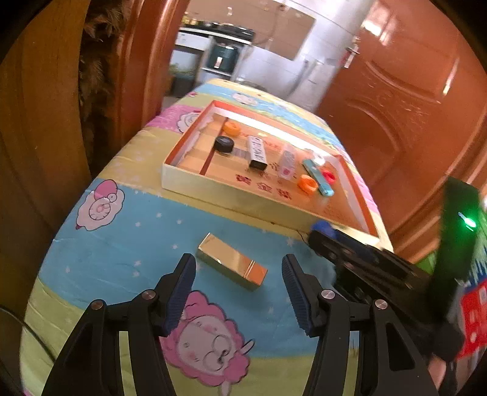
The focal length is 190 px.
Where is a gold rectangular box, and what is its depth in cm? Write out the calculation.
Pixel: (231, 265)
Endpoints: (200, 243), (262, 282)
Span in the image = √((262 − 200)² + (282 − 243)²) = 73 px
Real span ≈ 6.0 cm
Depth = focal length × real span / span in the image = 190 × 6.0 / 73 = 15.6 cm
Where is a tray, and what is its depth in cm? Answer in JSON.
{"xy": [213, 189], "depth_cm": 18.2}
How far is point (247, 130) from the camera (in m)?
0.34
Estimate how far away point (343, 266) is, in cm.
10.6
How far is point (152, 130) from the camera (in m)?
0.25
